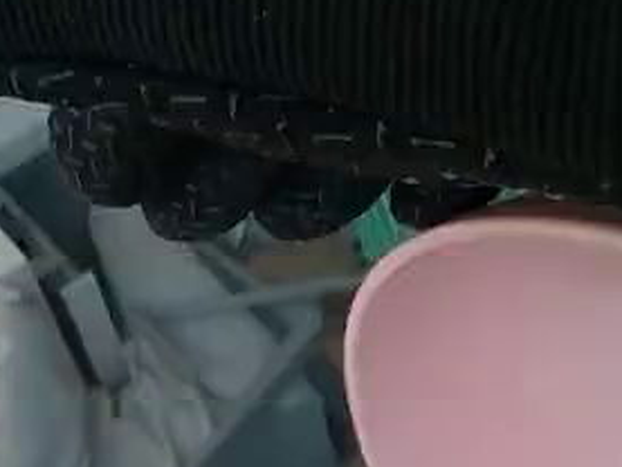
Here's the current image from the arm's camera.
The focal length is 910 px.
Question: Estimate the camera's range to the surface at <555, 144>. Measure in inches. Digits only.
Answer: 2.5

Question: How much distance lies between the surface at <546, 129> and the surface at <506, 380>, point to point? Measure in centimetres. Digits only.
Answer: 12.3

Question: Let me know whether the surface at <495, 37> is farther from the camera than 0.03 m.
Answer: Yes.

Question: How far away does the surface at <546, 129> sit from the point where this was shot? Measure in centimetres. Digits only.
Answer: 6.4

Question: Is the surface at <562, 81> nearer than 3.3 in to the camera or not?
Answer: Yes.

